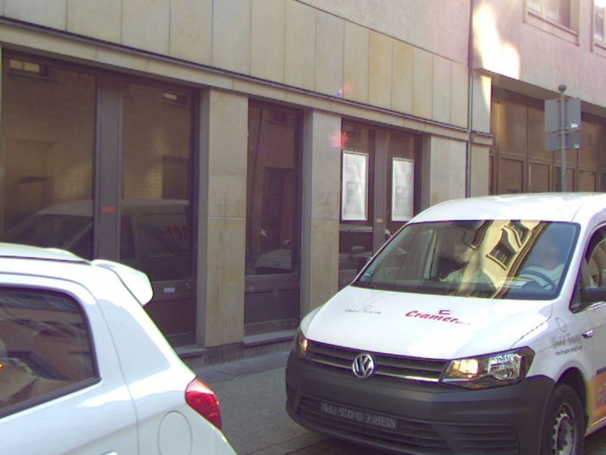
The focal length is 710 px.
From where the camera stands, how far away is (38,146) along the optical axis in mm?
5544

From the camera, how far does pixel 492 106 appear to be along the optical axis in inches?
533

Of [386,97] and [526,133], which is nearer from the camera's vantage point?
[386,97]

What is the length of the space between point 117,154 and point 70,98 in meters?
0.75

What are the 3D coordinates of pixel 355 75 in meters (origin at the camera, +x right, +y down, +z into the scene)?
(0.62, -1.85, 9.30)

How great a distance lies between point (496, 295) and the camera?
4.87m

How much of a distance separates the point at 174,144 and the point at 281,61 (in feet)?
6.06

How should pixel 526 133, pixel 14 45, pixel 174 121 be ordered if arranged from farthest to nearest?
pixel 526 133, pixel 174 121, pixel 14 45

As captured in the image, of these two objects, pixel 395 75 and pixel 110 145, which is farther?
pixel 395 75

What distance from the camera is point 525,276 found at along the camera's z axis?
5943mm

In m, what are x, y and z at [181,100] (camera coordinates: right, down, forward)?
(-1.21, -1.22, 7.03)

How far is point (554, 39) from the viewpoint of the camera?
1417 cm

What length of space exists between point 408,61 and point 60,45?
5.95 metres

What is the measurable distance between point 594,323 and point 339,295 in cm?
158

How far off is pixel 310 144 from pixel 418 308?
4.22 m

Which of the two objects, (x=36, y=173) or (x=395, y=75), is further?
(x=395, y=75)

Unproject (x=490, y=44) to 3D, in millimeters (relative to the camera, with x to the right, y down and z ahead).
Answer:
(2912, -2849, 12334)

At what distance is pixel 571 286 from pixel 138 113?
12.8 ft

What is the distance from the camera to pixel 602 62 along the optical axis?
1597 centimetres

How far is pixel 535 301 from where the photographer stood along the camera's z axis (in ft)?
15.6

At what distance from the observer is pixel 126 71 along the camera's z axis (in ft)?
21.0

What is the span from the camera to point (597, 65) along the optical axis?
15.8 meters

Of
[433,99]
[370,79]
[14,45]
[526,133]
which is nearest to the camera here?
[14,45]
